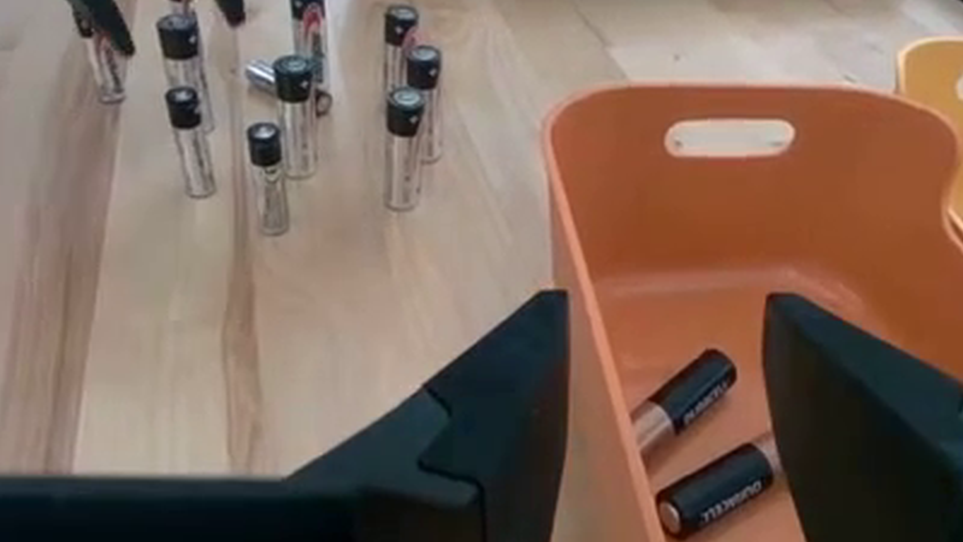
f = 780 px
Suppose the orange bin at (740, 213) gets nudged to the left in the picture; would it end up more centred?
yes
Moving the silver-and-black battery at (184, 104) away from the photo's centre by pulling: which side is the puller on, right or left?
left
